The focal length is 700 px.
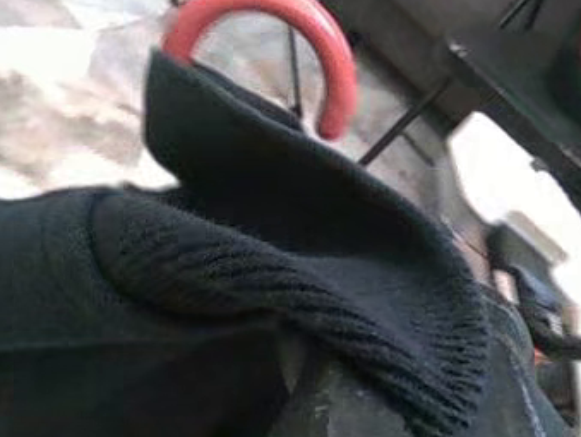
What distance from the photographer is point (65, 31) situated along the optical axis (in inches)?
54.88

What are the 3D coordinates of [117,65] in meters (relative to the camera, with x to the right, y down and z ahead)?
(-0.320, -0.283, 1.372)

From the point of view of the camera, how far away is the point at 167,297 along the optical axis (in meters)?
0.084

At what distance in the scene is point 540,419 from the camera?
0.061 m

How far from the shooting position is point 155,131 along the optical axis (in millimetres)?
114

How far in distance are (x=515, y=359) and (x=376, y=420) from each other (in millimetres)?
17

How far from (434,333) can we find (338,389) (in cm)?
1.3

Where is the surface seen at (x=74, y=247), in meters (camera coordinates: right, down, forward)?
(-0.028, 0.004, 0.095)

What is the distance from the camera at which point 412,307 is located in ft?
0.236

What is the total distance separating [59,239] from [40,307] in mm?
13

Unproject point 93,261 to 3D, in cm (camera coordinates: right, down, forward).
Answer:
(-2.5, 0.6, 9.2)

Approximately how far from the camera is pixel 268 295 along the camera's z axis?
7.1 cm

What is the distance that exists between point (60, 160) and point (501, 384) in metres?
1.152

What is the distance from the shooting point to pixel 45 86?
4.131ft

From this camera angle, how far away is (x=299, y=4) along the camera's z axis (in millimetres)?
119

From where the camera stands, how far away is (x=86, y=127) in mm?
1219
